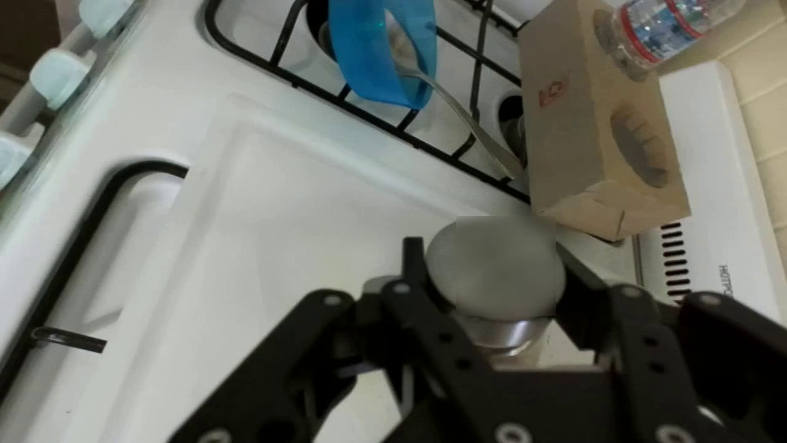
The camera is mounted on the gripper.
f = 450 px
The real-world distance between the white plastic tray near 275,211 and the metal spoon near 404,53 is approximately 0.186 m.
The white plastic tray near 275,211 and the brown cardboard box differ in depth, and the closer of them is the white plastic tray.
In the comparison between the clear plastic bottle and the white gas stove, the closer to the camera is the white gas stove.
